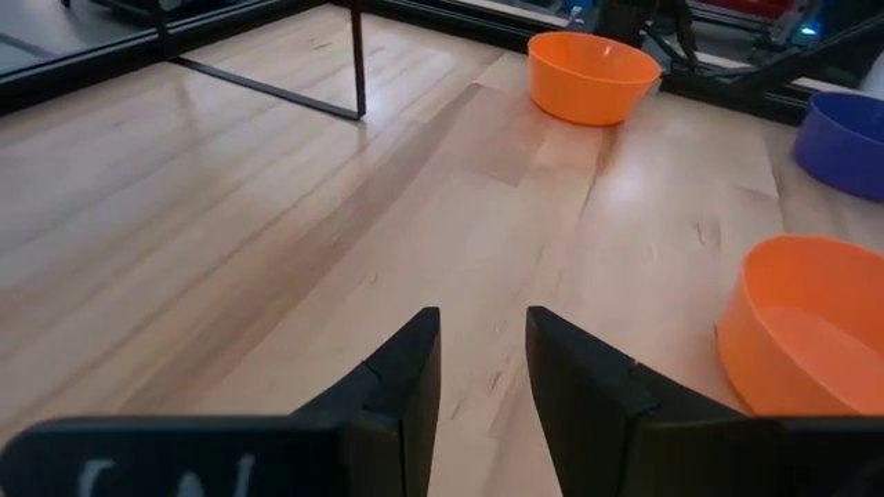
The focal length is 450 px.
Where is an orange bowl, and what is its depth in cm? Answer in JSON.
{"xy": [618, 69], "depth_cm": 43.7}
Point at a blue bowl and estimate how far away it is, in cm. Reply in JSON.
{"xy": [839, 144], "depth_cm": 35.3}
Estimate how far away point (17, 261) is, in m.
0.221
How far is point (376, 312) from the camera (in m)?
0.224
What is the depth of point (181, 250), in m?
0.239
